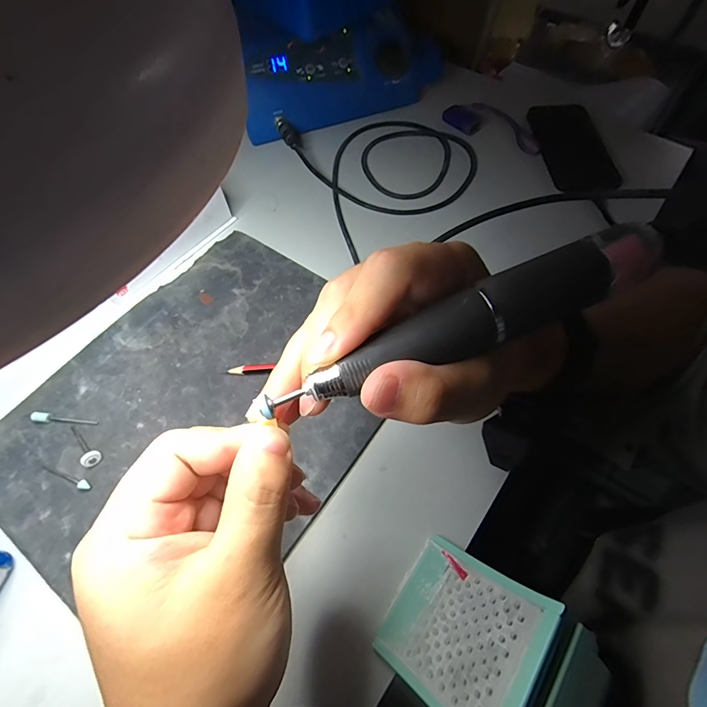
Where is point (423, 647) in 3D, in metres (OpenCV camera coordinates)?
(0.040, 0.167, 0.218)

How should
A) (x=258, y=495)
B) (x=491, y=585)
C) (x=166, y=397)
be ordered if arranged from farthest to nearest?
(x=166, y=397) → (x=491, y=585) → (x=258, y=495)

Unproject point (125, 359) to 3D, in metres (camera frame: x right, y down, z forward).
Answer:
(-0.192, 0.005, 0.324)

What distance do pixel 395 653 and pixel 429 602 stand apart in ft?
0.110

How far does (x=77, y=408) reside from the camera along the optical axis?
303mm

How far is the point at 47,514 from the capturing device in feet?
0.872

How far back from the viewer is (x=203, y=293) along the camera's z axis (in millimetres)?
357

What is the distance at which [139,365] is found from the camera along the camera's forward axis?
32.1cm

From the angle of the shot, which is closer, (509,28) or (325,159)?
(325,159)

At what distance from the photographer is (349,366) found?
14.1cm

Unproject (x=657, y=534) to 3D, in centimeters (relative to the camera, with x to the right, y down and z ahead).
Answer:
(19.4, 11.5, 24.5)

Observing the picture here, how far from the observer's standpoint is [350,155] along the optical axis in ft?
1.499

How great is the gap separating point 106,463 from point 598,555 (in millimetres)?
362

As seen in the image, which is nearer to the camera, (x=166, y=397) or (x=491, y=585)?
(x=491, y=585)

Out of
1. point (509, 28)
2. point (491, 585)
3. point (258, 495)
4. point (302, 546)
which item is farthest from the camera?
point (509, 28)

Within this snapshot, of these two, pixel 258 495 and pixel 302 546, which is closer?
pixel 258 495

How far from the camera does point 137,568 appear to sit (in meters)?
0.125

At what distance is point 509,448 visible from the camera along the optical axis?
0.246 metres

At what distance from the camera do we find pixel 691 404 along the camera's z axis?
0.267 m

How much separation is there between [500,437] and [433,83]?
510 mm

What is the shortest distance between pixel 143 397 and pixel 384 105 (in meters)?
0.448

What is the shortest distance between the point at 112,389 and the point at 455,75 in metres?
0.579
